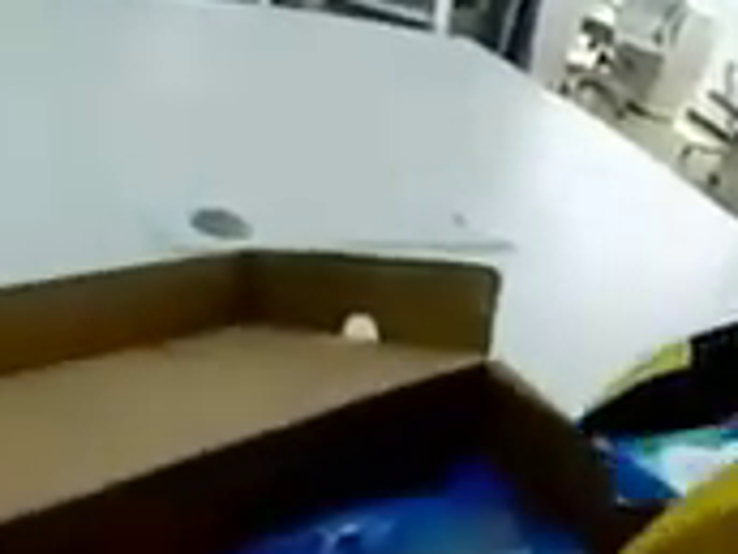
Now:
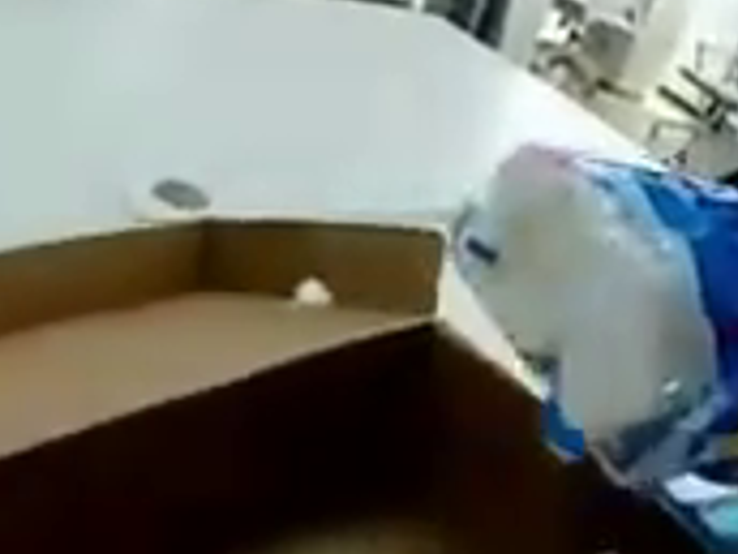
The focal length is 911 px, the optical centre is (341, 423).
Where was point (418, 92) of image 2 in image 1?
[453, 118]
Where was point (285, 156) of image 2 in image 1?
[324, 184]
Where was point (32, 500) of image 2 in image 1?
[77, 552]
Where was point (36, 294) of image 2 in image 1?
[75, 327]
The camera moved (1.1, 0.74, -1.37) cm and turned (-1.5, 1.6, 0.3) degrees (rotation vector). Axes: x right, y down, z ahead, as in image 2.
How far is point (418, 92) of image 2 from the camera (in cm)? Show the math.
Match in image 1: (453, 118)
Lens distortion: too large to triangulate
Depth ≈ 93.1 cm
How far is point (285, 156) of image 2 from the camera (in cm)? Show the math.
Match in image 1: (324, 184)
Lens distortion: too large to triangulate
Depth ≈ 68.9 cm
